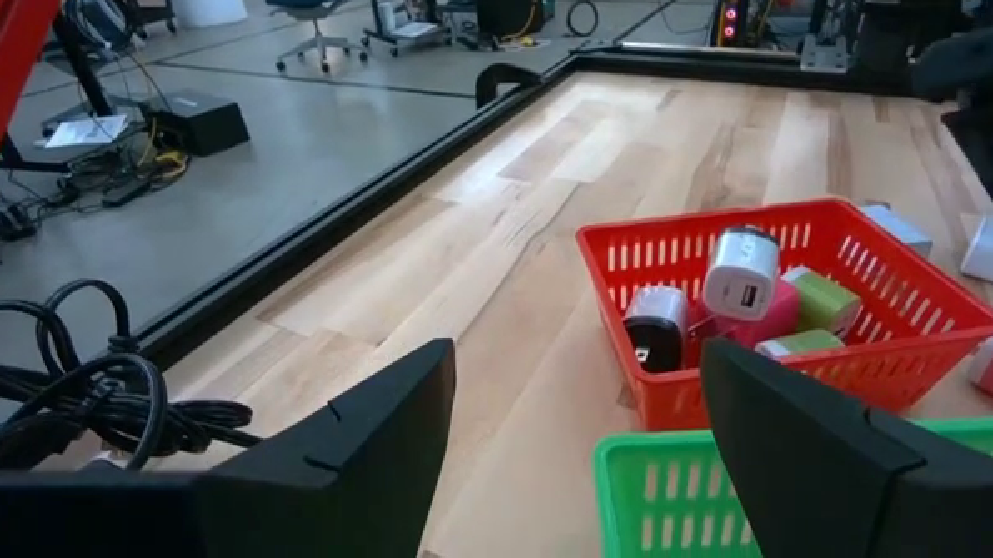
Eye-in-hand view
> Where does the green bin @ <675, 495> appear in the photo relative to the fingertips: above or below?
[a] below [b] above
a
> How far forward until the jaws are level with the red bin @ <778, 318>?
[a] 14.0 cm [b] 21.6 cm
a
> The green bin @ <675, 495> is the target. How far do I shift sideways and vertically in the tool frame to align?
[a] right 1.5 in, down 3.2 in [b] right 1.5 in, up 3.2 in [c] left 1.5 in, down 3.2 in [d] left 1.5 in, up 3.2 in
a
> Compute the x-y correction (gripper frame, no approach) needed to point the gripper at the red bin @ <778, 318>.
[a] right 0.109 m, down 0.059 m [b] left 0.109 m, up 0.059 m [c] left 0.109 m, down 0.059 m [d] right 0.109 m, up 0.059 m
a
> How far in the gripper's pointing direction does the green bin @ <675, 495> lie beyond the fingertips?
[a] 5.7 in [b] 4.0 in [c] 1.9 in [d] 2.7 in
c
